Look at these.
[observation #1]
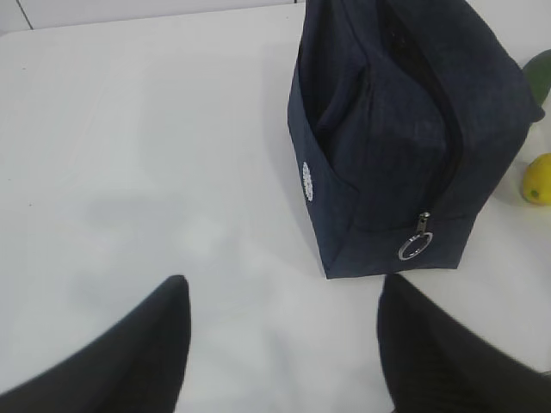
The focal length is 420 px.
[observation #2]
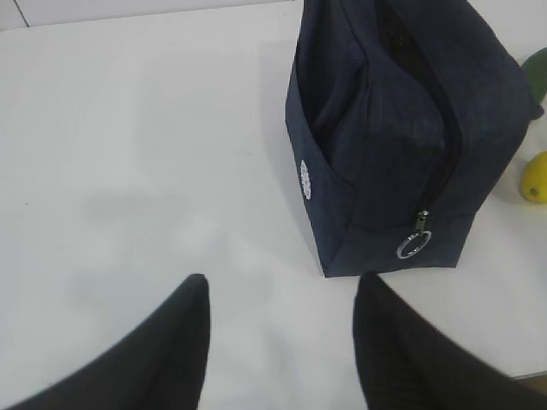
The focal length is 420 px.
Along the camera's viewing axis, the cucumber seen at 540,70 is 49 cm out.
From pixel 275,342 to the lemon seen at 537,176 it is 28 cm.
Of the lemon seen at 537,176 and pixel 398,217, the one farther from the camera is the lemon seen at 537,176.
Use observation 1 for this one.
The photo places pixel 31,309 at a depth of 36 cm.
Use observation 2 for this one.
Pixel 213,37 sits 57 cm from the camera.
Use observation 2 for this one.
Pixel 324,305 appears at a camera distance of 36 cm.
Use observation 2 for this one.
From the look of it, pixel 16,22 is 57 cm from the camera.
